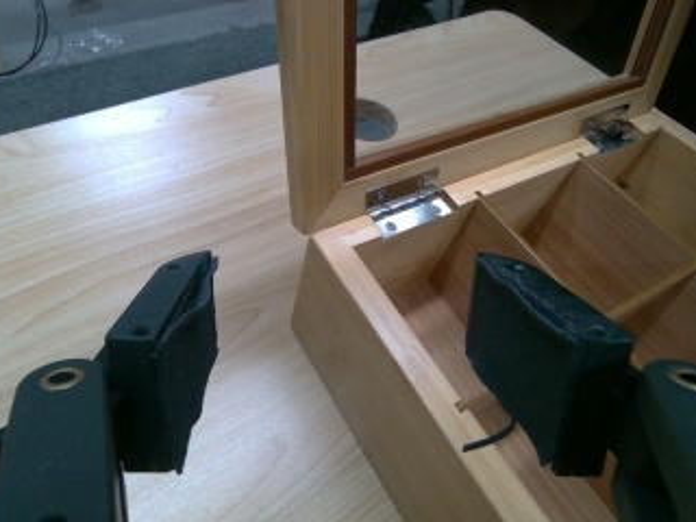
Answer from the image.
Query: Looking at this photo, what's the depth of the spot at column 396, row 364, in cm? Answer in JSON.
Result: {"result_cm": 15.5}
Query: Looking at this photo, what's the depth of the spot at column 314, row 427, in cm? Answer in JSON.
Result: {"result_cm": 21.0}
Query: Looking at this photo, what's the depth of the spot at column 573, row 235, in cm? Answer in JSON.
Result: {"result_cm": 25.4}
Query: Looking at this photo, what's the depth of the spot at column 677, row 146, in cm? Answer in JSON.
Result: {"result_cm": 26.8}
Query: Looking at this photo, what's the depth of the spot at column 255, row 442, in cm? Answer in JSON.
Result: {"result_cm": 20.1}
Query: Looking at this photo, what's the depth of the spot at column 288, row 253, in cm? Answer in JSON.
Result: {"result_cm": 26.2}
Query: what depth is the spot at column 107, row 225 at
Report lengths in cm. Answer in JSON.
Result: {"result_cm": 24.9}
